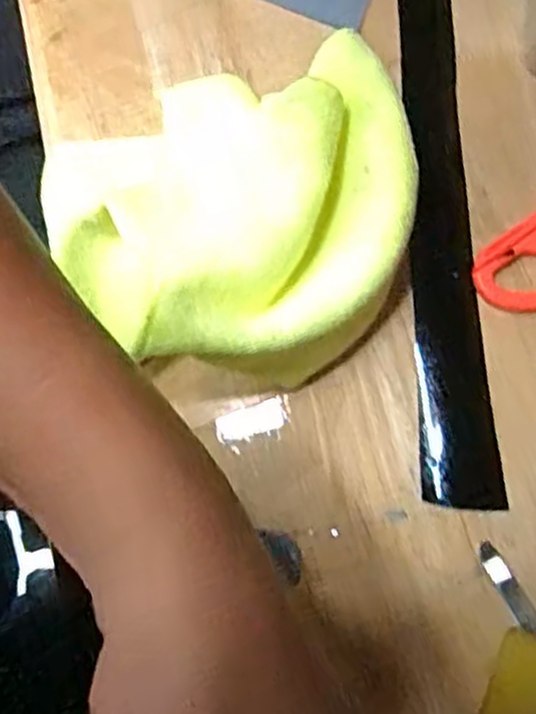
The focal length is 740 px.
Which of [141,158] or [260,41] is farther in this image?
[260,41]

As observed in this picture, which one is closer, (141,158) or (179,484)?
(179,484)

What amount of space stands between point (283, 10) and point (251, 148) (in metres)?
0.138

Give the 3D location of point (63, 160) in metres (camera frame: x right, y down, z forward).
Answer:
(-0.123, -0.119, 0.444)

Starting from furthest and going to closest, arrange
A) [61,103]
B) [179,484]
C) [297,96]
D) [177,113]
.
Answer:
1. [61,103]
2. [177,113]
3. [297,96]
4. [179,484]

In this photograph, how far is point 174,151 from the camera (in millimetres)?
417

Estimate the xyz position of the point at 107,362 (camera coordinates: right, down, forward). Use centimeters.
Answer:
(-4.1, 0.1, 19.5)

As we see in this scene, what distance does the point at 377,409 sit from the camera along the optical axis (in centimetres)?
41.9

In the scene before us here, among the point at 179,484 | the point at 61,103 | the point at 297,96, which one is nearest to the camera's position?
the point at 179,484

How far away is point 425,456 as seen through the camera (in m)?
0.414

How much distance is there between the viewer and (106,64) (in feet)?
1.538

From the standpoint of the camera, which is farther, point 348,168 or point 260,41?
point 260,41

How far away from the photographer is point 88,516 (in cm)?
18.7

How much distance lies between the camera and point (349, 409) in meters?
0.419

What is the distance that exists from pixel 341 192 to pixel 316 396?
115 millimetres

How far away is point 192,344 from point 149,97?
0.209 meters

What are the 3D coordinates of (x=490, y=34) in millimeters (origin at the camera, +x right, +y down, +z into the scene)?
(145, -211, 459)

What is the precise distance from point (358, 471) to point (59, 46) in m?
0.328

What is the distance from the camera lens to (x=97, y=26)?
472 mm

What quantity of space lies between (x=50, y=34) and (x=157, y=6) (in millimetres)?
72

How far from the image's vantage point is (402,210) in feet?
1.252

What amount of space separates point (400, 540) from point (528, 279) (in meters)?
0.165

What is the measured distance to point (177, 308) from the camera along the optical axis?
0.341 m
